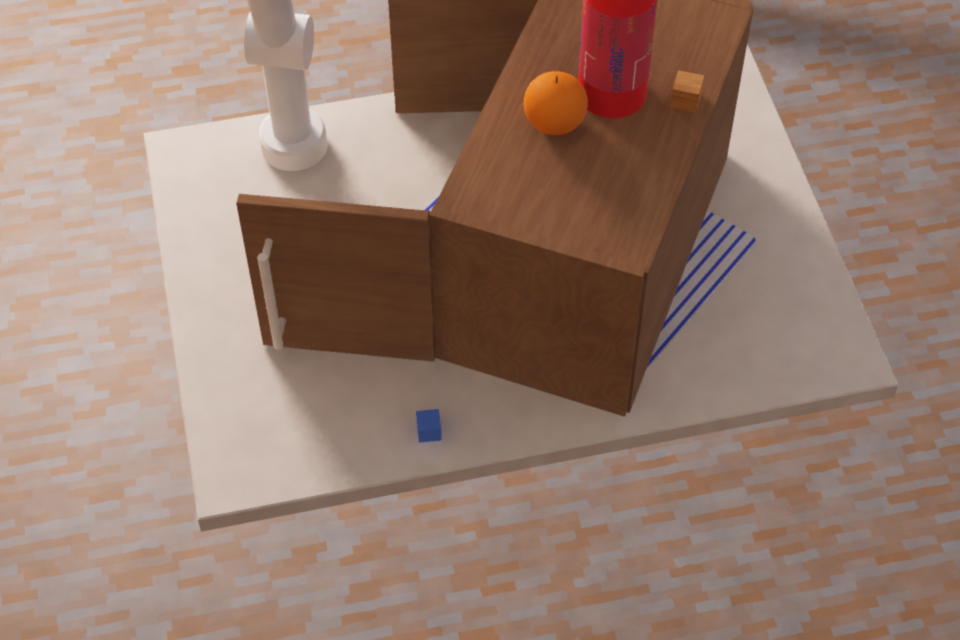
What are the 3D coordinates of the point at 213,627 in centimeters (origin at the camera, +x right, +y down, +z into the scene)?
(-42.3, 48.8, 265.2)

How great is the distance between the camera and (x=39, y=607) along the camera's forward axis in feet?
8.77

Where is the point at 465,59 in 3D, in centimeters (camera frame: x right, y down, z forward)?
(-1.8, -32.7, 209.5)

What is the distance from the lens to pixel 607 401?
6.199ft

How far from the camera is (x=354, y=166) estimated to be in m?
2.12

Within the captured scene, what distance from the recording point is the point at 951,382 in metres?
2.92

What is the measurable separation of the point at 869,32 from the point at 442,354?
1.82m

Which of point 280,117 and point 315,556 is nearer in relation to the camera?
point 280,117

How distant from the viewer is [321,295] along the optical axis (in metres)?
1.86

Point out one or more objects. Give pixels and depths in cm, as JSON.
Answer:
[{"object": "block", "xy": [428, 425], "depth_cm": 186.5}]

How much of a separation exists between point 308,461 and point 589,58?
1.780 ft

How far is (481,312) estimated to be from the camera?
1.84 meters

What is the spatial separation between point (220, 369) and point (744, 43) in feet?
2.35

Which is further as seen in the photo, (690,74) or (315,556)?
(315,556)

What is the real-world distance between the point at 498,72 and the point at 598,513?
92.7cm

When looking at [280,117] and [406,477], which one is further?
[280,117]

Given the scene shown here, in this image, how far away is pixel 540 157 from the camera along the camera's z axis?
178.1 cm

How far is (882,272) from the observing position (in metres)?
3.06
